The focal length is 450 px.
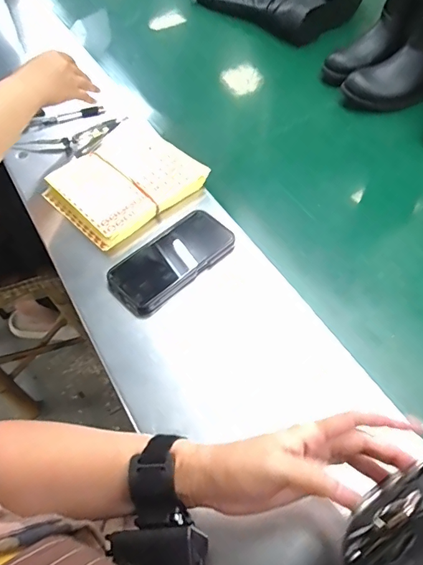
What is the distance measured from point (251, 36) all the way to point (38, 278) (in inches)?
31.13

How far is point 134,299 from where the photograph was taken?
53.6 cm

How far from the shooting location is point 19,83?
2.062 ft

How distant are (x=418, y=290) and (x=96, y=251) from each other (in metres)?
0.43

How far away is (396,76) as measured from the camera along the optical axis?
77.3 cm

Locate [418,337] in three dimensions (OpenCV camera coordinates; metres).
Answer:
(0.249, 0.068, 0.543)

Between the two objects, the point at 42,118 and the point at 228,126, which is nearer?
the point at 42,118

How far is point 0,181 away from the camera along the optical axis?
29.44 inches

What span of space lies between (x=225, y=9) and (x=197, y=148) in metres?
0.61

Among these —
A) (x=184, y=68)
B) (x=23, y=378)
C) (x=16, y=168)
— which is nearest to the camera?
(x=16, y=168)

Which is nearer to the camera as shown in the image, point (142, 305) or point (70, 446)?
point (70, 446)

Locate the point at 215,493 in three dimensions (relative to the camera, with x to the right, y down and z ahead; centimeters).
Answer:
(0.2, 15.5, 32.3)

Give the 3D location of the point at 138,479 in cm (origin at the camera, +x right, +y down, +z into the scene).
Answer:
(-5.6, 15.1, 33.7)

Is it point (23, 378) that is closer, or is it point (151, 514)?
point (151, 514)

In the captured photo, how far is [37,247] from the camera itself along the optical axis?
33.54 inches

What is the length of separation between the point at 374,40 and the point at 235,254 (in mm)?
526

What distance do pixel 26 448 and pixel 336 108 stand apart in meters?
0.78

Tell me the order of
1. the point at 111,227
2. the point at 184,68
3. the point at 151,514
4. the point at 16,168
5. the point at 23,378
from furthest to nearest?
the point at 184,68, the point at 23,378, the point at 16,168, the point at 111,227, the point at 151,514

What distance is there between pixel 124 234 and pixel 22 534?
16.33 inches

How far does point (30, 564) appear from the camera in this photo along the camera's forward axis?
0.23 metres

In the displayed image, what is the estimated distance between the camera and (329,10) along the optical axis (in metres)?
0.95

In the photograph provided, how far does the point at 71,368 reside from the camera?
4.314ft

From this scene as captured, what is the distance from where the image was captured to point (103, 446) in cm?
35.5
